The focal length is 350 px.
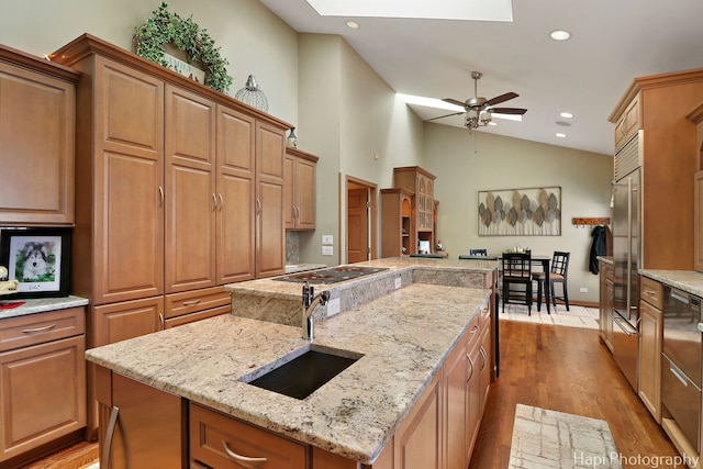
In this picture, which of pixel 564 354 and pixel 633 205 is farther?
pixel 564 354

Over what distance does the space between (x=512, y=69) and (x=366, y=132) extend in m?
2.11

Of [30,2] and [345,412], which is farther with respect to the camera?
[30,2]

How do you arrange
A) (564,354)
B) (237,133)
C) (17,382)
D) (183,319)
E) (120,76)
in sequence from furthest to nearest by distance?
(564,354), (237,133), (183,319), (120,76), (17,382)

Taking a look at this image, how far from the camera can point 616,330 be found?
3.25m

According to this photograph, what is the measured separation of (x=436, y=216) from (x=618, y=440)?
19.9 ft

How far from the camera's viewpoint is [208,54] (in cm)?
302

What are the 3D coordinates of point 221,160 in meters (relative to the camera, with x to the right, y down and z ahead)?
(-1.10, -0.62, 2.92)

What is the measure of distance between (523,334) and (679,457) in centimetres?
261

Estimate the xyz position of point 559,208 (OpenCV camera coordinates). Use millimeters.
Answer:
(4133, -523, 6875)

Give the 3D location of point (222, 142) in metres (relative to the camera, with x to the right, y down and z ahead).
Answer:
(-1.09, -0.78, 2.92)

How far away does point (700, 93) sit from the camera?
243 centimetres

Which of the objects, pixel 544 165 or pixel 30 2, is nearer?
pixel 30 2

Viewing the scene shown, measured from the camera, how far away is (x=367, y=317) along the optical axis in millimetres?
1691

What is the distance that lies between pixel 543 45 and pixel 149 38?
11.1 ft

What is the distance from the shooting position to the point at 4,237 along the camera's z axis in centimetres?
203

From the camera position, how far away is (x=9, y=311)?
1.80 metres

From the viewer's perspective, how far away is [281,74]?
4.41 metres

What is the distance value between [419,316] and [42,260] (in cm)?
227

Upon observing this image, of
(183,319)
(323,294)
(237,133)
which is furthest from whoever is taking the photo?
(237,133)

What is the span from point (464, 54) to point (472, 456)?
397 cm

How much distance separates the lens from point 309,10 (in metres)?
3.98

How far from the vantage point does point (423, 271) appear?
281cm
